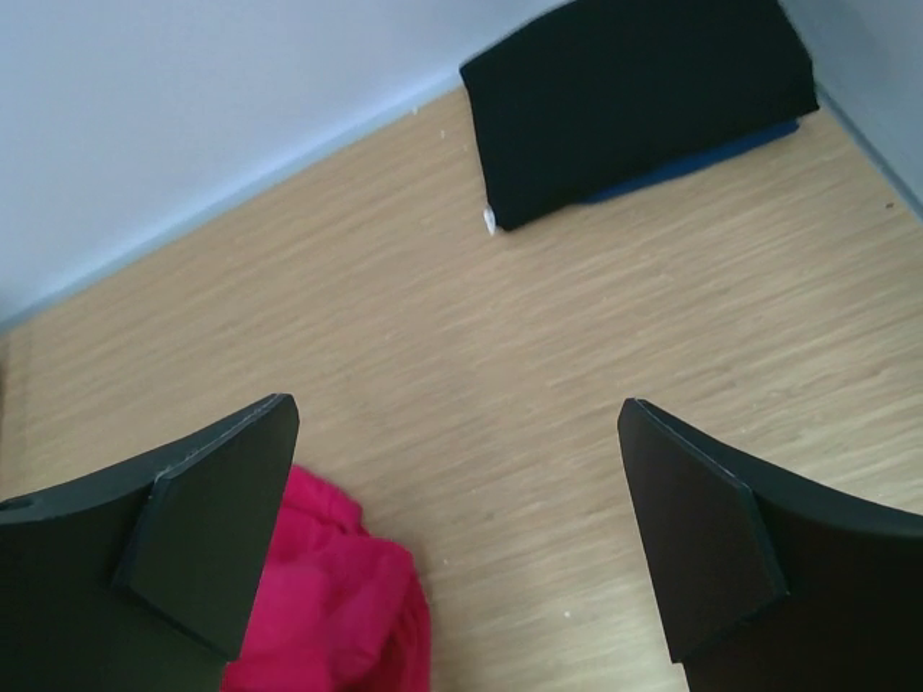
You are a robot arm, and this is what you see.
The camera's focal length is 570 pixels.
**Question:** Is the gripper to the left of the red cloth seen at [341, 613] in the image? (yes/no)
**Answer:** no

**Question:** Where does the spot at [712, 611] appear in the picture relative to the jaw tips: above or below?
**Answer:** In the picture, the spot at [712, 611] is below the jaw tips.

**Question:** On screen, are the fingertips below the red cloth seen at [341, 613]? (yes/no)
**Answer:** No.

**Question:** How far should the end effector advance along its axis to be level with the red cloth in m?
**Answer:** Measured along the approach axis, the fingertips are short of the red cloth by 0.031 meters.

